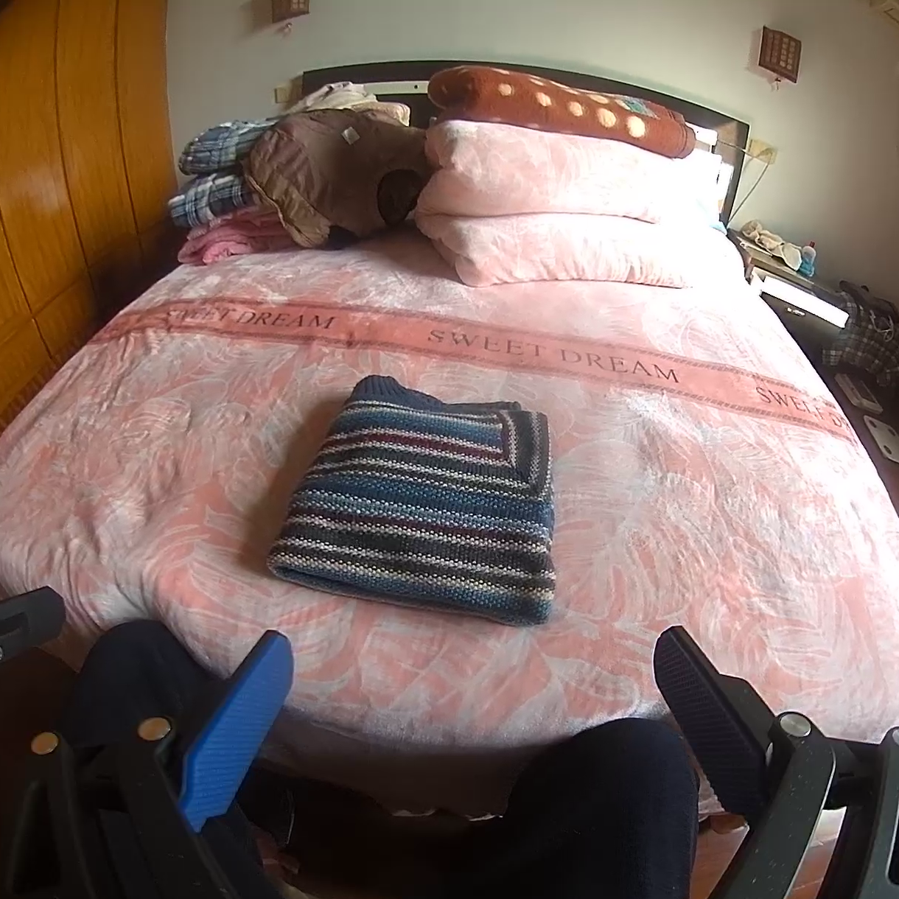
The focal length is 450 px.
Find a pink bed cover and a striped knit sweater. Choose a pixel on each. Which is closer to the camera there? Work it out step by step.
Pink bed cover: at (695, 531), depth ≈ 47.9 cm
Striped knit sweater: at (426, 505), depth ≈ 40.8 cm
Compare the depths: 40.8 < 47.9
Answer: striped knit sweater
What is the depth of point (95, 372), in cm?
61.9
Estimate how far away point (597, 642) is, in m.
0.38
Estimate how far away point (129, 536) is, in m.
0.40
